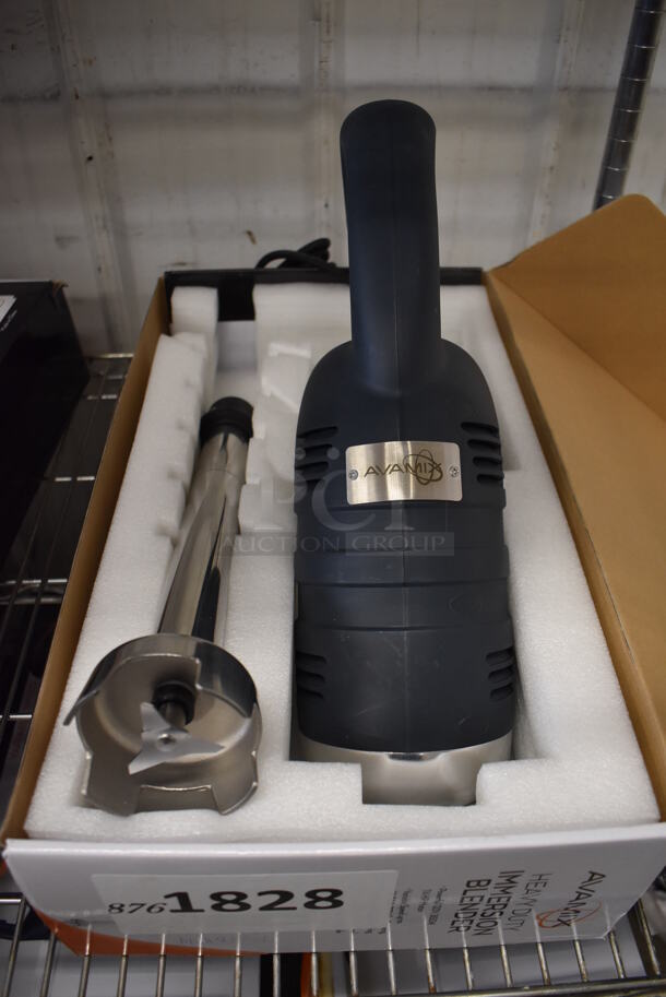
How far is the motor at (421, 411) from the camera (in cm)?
42.4
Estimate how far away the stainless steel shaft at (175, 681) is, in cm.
46.4
